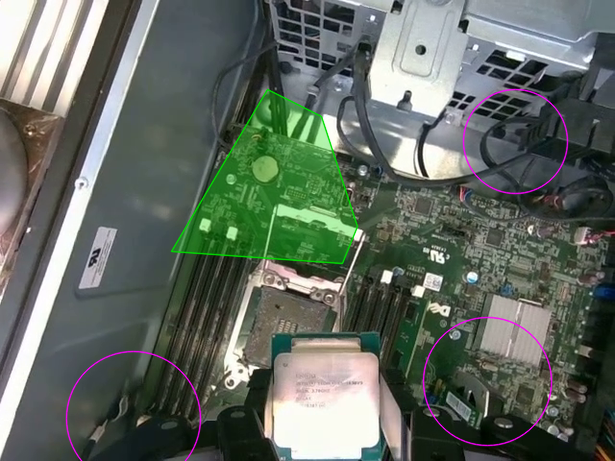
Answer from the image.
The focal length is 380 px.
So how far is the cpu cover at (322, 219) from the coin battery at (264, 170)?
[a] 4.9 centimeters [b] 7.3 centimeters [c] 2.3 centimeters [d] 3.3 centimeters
b
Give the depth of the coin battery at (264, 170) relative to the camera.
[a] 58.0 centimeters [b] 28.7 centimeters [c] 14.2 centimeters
b
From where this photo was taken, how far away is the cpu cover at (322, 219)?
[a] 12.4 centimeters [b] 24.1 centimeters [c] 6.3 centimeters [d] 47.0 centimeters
b
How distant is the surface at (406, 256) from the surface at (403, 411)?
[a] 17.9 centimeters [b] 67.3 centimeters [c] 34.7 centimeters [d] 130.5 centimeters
a
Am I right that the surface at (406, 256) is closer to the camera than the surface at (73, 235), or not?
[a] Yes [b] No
b
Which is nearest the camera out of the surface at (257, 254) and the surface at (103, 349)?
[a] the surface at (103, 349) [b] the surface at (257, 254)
a
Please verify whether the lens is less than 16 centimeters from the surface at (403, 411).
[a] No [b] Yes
b
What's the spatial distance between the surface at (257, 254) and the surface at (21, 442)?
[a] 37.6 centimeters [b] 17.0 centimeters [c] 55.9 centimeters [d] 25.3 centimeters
b
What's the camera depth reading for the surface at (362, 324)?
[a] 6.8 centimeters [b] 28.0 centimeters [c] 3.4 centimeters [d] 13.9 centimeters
b
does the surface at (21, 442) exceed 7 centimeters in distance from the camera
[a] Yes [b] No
a
